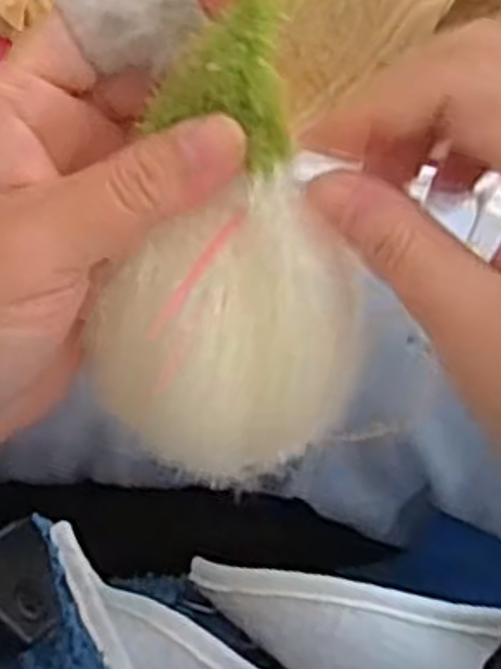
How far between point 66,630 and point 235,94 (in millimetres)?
169

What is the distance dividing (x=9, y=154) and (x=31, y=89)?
0.067 feet

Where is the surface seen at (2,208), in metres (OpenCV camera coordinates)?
(-0.060, -0.030, 0.235)

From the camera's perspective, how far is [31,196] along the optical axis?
9.39 inches

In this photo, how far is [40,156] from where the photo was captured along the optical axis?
24.8cm

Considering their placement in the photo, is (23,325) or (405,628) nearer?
(23,325)

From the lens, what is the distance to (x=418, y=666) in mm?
347

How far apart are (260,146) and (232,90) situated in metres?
0.01

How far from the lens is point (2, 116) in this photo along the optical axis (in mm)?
246

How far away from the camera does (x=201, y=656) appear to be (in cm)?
33.0

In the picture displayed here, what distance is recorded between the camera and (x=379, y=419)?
37.1cm

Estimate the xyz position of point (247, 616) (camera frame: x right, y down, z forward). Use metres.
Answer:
(-0.002, 0.093, 0.357)

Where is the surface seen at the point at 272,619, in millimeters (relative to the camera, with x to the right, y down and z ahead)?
(6, 92, 348)

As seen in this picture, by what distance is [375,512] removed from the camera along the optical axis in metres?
0.41

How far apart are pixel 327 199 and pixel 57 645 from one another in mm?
152

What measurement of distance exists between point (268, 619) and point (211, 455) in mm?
89

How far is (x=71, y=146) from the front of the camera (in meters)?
0.26

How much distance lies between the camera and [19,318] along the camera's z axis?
23.8cm

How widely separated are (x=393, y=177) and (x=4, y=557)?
0.498 feet
